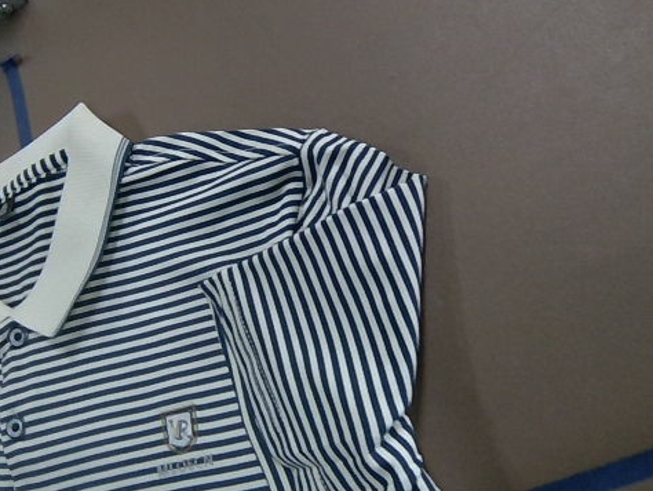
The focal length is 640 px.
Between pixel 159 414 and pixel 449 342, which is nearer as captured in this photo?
pixel 449 342

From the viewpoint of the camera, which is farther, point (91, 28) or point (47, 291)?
point (91, 28)

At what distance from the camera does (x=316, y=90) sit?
332 mm

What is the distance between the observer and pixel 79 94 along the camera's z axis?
0.399 meters

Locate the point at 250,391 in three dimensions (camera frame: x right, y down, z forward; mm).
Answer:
(-37, 71, 314)

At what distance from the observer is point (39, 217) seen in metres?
0.383

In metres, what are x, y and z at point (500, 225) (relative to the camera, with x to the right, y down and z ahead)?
(0.078, -0.009, 0.279)

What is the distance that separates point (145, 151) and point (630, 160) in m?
0.252

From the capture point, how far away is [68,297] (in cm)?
35.6

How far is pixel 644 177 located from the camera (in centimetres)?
25.7

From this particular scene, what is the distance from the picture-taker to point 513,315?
0.887 ft

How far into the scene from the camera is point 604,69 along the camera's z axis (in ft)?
0.892

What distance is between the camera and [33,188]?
38.6cm

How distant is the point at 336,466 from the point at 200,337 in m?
0.098

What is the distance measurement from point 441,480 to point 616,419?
77mm

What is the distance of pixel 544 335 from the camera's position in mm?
263

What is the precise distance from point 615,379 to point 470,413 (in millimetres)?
61

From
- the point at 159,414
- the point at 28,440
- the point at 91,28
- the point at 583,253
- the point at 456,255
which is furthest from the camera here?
the point at 91,28

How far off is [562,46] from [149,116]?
22.9 centimetres

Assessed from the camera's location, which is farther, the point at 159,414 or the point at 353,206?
the point at 159,414

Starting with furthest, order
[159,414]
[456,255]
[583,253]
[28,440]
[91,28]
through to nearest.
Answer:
[91,28], [28,440], [159,414], [456,255], [583,253]

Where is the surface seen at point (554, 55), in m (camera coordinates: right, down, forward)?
(0.104, -0.086, 0.282)

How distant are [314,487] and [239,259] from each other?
0.379 feet
